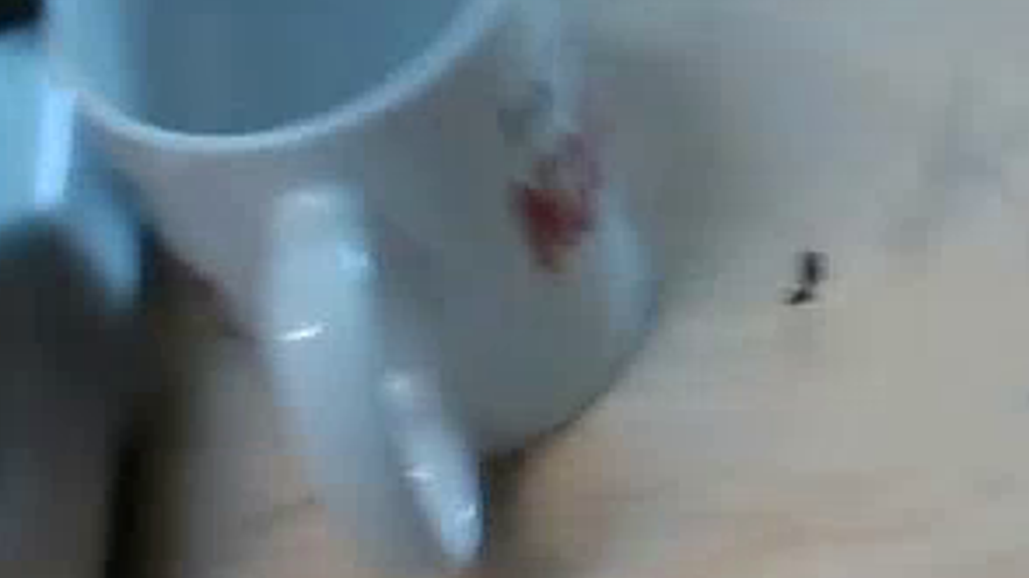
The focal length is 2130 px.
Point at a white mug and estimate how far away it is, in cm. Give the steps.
Pixel: (302, 29)
Endpoints: (203, 274), (567, 45)
Span in pixels = √((567 − 203)² + (274 − 45)²) = 430 px
Physical span ≈ 7.2 cm
Depth = focal length × physical span ÷ span in pixels = 2130 × 7.2 ÷ 430 = 35.7 cm
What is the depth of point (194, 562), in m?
0.40
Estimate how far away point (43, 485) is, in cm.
37.0
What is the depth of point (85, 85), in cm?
34.6
